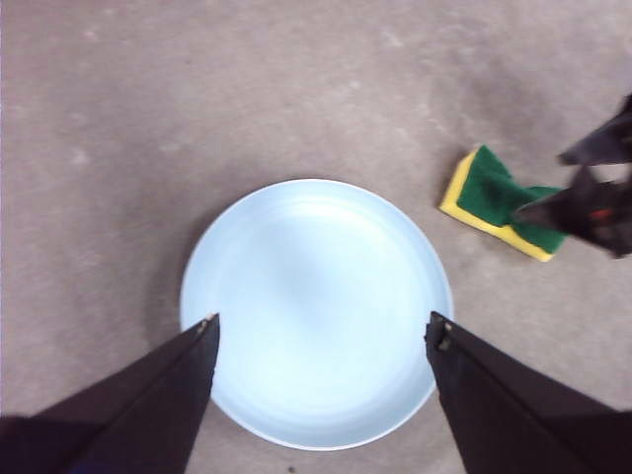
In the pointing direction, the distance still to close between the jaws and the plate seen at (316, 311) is 20 centimeters.
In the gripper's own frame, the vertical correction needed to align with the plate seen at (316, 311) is 11 centimeters down.
